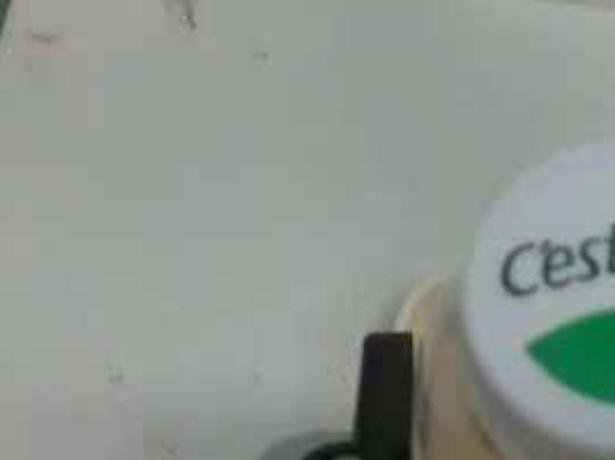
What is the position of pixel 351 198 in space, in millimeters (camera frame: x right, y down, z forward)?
(13, -10, 427)

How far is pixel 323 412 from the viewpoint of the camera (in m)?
0.405

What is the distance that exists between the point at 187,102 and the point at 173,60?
1.7cm

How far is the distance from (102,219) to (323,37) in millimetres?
92

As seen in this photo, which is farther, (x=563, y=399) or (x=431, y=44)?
(x=431, y=44)

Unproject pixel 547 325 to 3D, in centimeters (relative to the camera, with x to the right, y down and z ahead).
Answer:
(2.5, 1.0, 14.3)

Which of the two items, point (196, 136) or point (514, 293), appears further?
point (196, 136)

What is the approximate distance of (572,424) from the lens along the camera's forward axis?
0.138 metres

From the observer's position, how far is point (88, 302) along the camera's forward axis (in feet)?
1.437

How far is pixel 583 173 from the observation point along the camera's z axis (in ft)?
0.490

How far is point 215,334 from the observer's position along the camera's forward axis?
0.423 metres

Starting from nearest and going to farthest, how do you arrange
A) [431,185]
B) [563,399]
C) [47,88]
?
[563,399] < [431,185] < [47,88]

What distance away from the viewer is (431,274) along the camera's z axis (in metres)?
0.412

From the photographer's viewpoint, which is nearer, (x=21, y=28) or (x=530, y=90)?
(x=530, y=90)

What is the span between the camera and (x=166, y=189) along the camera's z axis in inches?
17.51

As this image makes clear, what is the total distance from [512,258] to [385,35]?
30.4cm

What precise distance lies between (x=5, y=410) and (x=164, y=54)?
0.414ft

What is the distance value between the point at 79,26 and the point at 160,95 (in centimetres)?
4.2

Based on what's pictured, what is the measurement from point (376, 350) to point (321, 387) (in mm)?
233

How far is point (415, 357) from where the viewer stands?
17.6 centimetres

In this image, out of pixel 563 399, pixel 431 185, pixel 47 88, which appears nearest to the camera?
pixel 563 399

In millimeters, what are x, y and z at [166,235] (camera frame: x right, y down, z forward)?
(-44, 2, 439)

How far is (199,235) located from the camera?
17.16 inches
